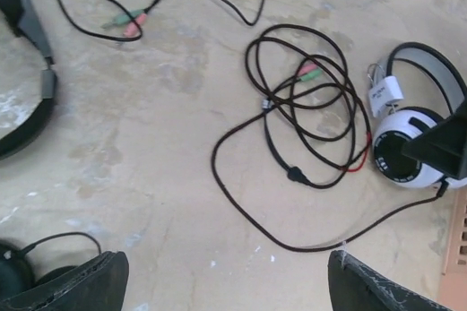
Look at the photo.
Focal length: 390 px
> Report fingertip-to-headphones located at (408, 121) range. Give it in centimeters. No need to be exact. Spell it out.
thirty-seven centimetres
